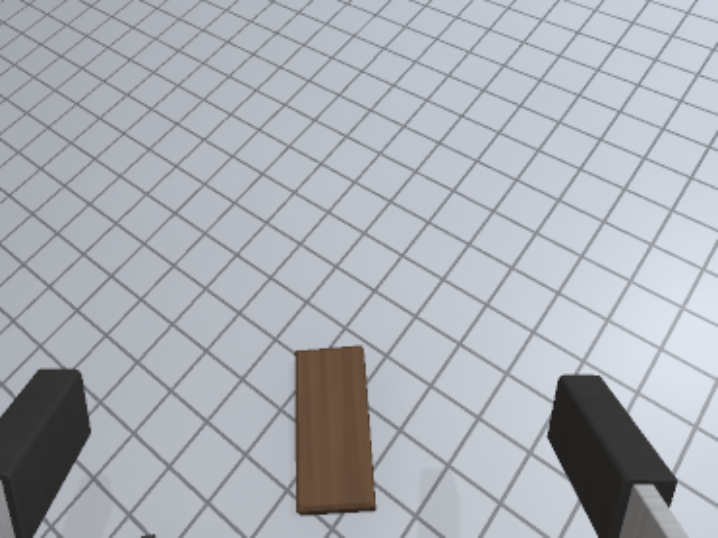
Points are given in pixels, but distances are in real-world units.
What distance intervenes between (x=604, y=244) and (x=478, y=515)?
0.126 m

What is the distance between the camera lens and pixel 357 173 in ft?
0.953

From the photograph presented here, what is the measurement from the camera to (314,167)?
294 mm

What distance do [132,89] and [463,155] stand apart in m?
0.195

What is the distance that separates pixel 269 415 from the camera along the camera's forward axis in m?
0.236

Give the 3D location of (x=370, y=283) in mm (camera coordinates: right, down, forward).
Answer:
(5, 6, 261)

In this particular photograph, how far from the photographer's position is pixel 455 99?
12.14 inches

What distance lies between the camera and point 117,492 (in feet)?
0.742

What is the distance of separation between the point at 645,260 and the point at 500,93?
0.113m

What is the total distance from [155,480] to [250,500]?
0.127 ft

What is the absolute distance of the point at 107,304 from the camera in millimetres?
266

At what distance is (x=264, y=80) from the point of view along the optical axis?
327 mm

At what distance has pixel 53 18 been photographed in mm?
372

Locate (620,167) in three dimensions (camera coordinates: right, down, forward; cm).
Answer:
(12.2, -4.8, 27.9)
